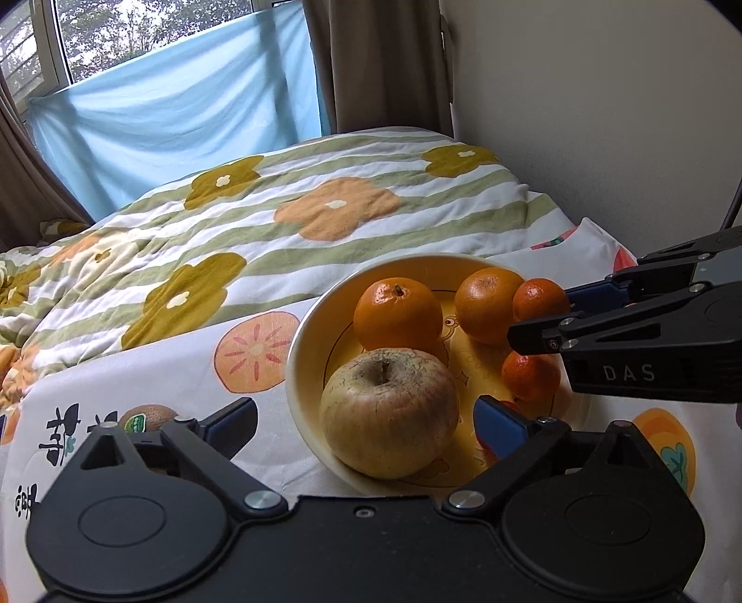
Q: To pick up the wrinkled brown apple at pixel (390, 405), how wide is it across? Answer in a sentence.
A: I'd say 6.9 cm.
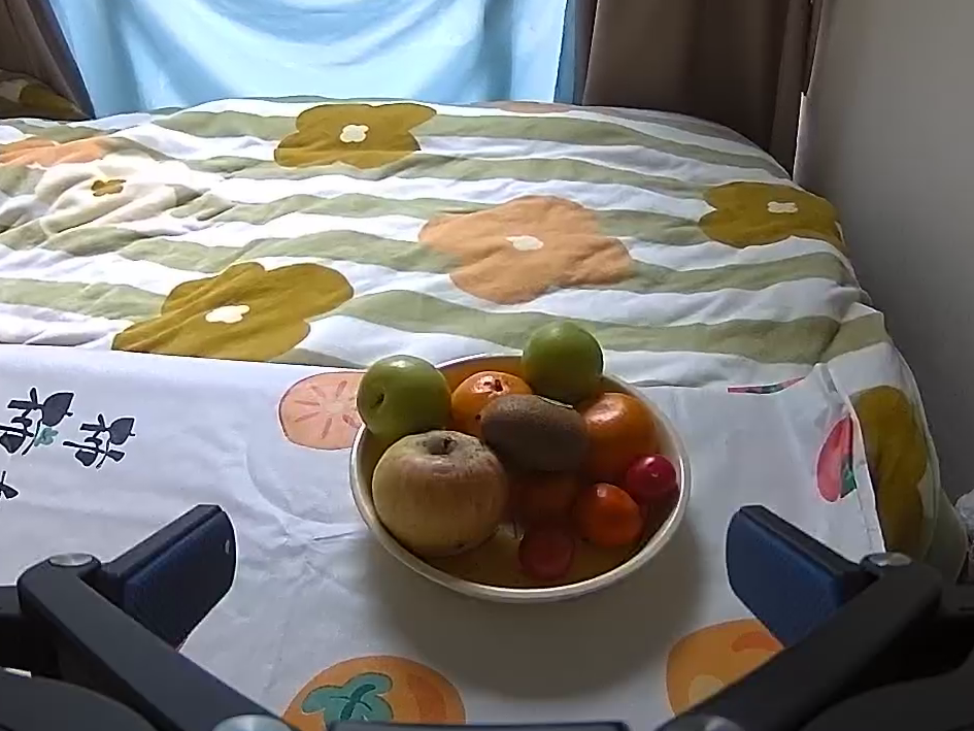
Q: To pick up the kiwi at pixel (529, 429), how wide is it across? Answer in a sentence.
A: I'd say 4.0 cm.
